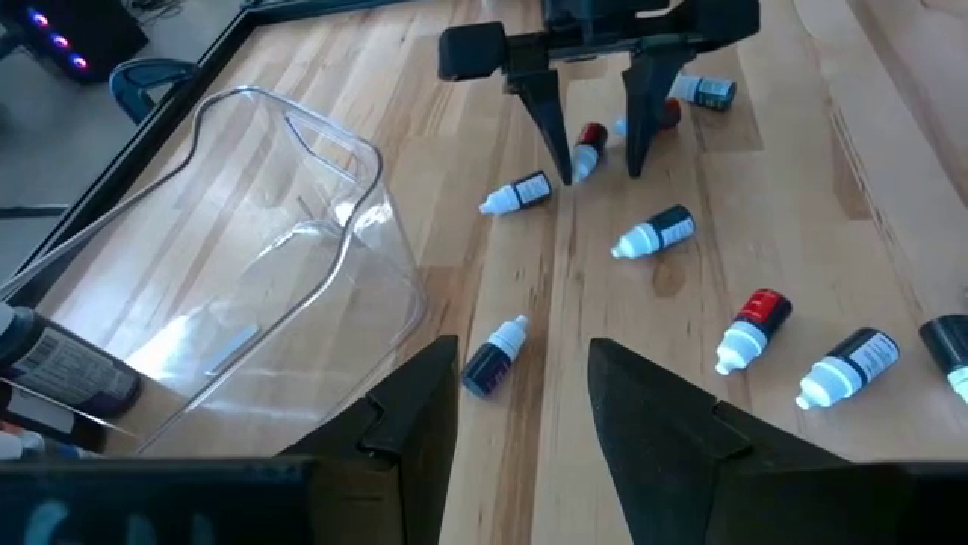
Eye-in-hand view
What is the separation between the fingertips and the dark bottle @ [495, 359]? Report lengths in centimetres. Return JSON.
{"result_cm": 14.6}
